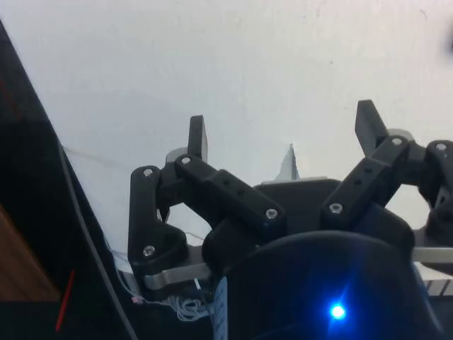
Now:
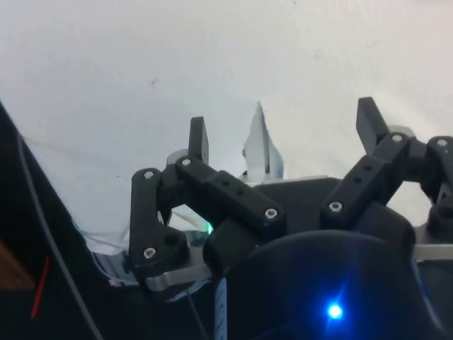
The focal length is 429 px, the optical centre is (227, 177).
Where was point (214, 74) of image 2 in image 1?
[252, 119]
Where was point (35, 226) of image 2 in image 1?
[62, 241]
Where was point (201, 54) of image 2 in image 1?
[242, 102]
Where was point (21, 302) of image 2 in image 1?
[46, 314]
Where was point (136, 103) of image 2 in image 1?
[179, 140]
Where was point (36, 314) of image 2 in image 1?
[60, 327]
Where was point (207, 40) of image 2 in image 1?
[250, 91]
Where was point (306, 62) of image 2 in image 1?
[337, 113]
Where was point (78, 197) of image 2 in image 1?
[114, 220]
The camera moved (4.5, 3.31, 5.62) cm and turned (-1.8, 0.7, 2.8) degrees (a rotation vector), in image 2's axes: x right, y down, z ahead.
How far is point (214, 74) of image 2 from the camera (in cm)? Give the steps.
Match in image 1: (252, 119)
Lens distortion: small
With the camera's turn undone = (252, 119) rotated by (1.8, -0.7, -2.8) degrees = (244, 104)
Disparity in x = 244 - 214 = 30 px
Pixels from centre = 244 - 227 = 17 px
Depth = (focal length * move right - pixels from centre * move ahead) / disparity = (429 * 4.5 - 17 * 5.62) / 30 = (1930.5 - 95.54) / 30 = 1834.96 / 30 = 61.2 cm
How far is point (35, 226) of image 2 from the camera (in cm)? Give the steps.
Match in image 1: (62, 241)
Lens distortion: small
With the camera's turn undone = (62, 241) rotated by (1.8, -0.7, -2.8) degrees = (60, 236)
Disparity in x = 60 - 35 = 25 px
Pixels from centre = 60 - 227 = -167 px
Depth = (focal length * move right - pixels from centre * move ahead) / disparity = (429 * 4.5 - (-167) * 5.62) / 25 = (1930.5 - (-938.54)) / 25 = 2869.04 / 25 = 114.8 cm
